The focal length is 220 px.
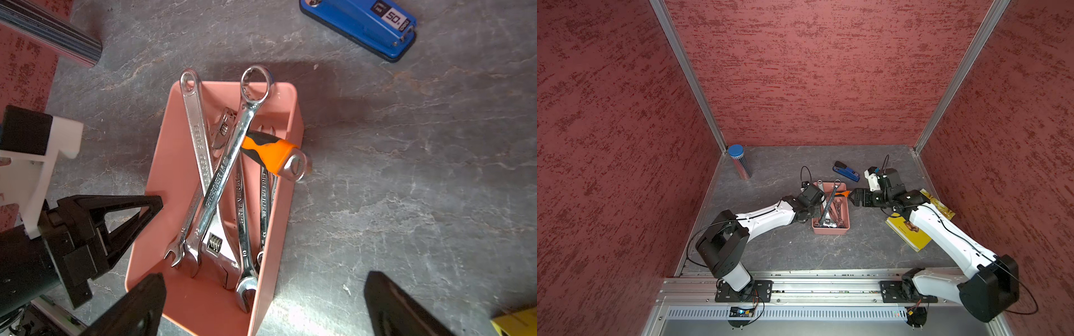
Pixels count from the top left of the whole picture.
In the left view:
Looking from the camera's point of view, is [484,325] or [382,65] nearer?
[484,325]

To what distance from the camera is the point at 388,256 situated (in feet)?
0.748

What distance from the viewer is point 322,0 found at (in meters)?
0.266

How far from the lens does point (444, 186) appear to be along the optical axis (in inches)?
8.62

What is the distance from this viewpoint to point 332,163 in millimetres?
260

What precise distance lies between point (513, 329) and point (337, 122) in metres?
0.216

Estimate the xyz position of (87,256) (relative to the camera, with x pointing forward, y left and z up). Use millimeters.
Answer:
(174, 149, -68)

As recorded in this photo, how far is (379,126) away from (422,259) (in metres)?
0.133

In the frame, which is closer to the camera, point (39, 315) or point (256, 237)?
point (256, 237)

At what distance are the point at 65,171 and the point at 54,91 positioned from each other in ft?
0.692

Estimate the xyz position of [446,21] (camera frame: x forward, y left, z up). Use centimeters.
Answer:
(23.7, -19.3, 14.8)

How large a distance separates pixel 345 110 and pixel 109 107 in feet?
1.472

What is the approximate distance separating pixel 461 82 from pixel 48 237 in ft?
1.273

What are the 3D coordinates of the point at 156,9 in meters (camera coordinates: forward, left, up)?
(0.415, 0.223, 0.293)

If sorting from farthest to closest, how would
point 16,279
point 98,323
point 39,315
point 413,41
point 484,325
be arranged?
point 39,315 > point 413,41 > point 484,325 > point 16,279 > point 98,323

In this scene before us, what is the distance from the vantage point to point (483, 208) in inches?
8.14

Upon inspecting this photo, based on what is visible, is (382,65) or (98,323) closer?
(98,323)

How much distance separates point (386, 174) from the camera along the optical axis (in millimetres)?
239

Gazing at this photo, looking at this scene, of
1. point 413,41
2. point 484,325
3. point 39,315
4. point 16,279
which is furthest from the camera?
point 39,315

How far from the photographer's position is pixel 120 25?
44.9 centimetres

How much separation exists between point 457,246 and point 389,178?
79 millimetres

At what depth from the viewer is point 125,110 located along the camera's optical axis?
1.334 ft

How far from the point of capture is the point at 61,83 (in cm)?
50.3
